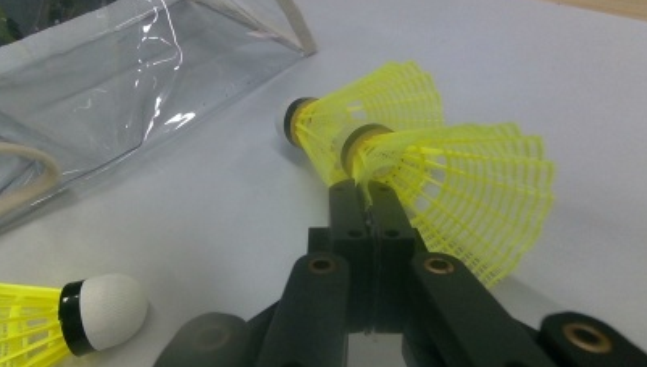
**Could you estimate how far the yellow shuttlecock at (460,194) is from the camera?
A: 0.022m
B: 0.140m
C: 0.041m
D: 0.076m**
B

**Please compute the straight-line distance between the yellow shuttlecock at (460,194) and the point at (480,102).
A: 0.153m
B: 0.081m**
B

**Can you tell how far the point at (425,47) is from the camera?
A: 0.240m
B: 0.494m**
A

